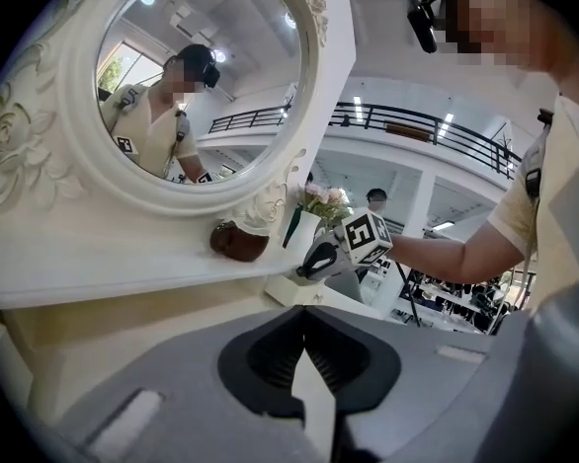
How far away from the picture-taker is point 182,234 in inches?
9.30

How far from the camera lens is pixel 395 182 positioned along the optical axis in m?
2.527

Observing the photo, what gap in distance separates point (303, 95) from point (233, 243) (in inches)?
18.16

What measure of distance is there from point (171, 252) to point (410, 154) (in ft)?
9.407

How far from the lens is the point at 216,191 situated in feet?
0.852

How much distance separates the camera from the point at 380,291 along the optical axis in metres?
1.907

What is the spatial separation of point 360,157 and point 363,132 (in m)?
0.446

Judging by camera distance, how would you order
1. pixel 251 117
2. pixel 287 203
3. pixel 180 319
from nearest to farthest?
pixel 180 319 → pixel 287 203 → pixel 251 117

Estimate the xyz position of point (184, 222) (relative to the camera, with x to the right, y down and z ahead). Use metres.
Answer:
(-0.183, -0.015, 0.233)

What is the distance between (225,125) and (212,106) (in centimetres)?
93.1

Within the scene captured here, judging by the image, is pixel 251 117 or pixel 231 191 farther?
pixel 251 117

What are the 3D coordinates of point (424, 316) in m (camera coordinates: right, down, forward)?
(2.300, 1.487, 1.782)

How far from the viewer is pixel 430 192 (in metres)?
1.593

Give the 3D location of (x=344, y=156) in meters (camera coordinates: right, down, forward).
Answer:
(1.019, -1.429, 2.531)

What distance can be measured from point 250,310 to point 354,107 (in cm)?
382.6

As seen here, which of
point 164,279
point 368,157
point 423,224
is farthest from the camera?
point 368,157

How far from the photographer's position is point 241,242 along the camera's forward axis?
0.254 meters

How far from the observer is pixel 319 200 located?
480mm

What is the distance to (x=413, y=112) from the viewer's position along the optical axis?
1.814m

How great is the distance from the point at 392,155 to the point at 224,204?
2.659 meters

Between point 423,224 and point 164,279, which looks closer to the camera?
point 164,279

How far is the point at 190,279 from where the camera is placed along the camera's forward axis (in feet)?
0.536

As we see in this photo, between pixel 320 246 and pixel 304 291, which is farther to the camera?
pixel 320 246
